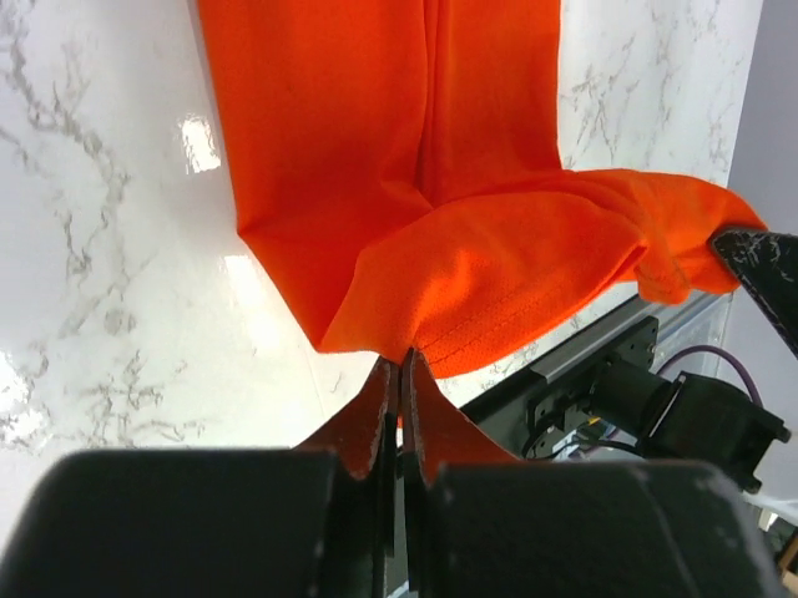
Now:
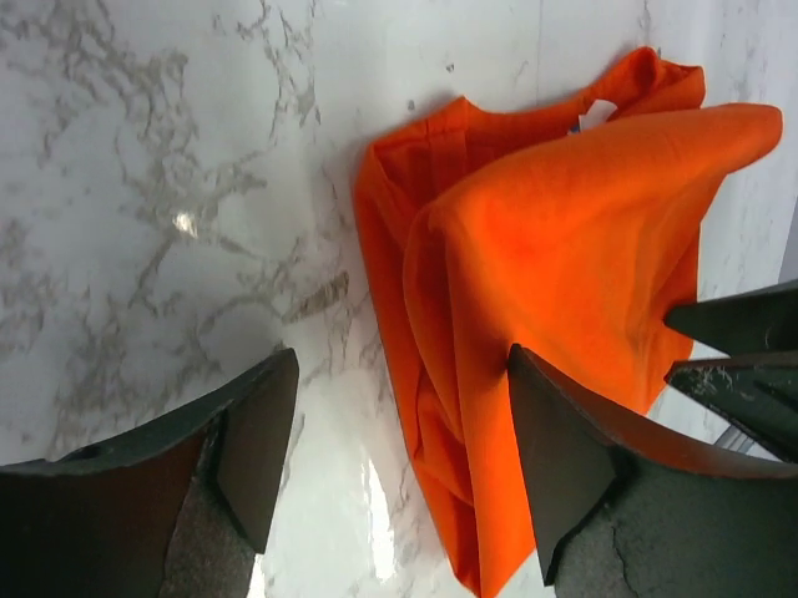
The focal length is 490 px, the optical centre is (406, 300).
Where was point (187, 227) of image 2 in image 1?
out of view
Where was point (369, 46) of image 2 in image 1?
out of view
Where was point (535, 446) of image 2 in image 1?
on the gripper
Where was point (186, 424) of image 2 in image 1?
on the gripper
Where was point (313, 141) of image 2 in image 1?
out of view
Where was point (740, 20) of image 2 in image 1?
out of view
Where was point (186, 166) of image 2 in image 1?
out of view
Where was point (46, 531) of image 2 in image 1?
on the gripper
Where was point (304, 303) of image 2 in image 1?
out of view
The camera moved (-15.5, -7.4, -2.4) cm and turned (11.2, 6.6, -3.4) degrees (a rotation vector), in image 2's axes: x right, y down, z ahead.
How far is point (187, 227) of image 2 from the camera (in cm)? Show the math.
Match in image 1: out of view, so can't triangulate
Depth by eye ≈ 12.5 cm
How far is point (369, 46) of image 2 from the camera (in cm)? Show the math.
Match in image 1: out of view, so can't triangulate
Depth by eye ≈ 14.8 cm
